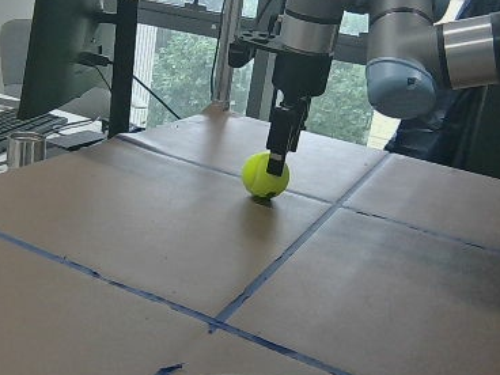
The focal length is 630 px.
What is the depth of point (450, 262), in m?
0.780
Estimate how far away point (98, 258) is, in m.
0.659
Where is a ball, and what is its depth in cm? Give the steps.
Pixel: (260, 184)
Edge pixels: (246, 163), (283, 190)
Apparent size = sqrt((283 - 246)^2 + (190 - 163)^2) = 46 px
Physical size: about 6.5 cm
Depth = focal length * physical size / apparent size = 630 * 6.5 / 46 = 89.0 cm
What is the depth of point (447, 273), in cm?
74.7
